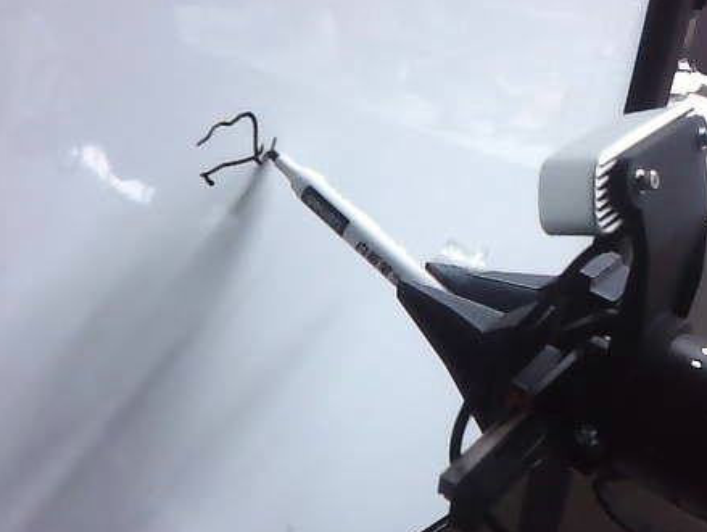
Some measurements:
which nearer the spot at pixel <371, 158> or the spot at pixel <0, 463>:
The spot at pixel <0, 463>
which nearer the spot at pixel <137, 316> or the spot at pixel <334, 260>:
The spot at pixel <137, 316>
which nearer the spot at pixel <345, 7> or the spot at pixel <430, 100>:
The spot at pixel <345, 7>
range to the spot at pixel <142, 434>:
37.7 cm
